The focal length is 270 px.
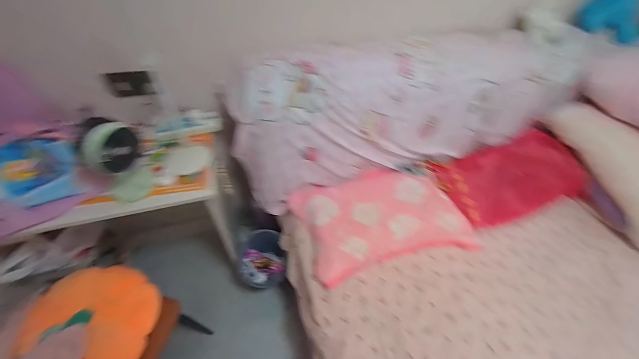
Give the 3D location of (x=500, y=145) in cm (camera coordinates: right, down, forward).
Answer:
(86.6, -16.3, 128.1)

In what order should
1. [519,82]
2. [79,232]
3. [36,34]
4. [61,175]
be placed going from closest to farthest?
[36,34] < [61,175] < [79,232] < [519,82]

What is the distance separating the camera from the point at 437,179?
3.959 feet

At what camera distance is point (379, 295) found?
0.936 meters

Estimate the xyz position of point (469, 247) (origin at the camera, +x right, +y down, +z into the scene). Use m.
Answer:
(0.620, 0.283, 1.109)

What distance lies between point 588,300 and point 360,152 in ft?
3.297

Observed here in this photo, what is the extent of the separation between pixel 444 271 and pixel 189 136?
1.073 metres

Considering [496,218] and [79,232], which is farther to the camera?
[496,218]

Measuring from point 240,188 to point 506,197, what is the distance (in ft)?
4.218

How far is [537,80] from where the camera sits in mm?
1153

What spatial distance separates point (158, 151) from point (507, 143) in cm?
149.2

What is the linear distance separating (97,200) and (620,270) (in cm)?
185.1

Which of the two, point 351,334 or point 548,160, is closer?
point 351,334

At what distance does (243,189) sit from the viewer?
1.433 m

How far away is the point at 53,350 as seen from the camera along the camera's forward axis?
735 mm

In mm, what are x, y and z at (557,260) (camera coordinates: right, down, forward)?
(1002, 341, 1129)

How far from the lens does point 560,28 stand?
109.7cm

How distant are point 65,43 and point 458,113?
52.83 inches

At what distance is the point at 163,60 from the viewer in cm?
81.3

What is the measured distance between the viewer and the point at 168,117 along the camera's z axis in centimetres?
92.5

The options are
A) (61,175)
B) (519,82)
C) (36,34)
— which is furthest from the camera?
(519,82)

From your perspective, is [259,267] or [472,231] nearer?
[472,231]

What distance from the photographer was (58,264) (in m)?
0.943
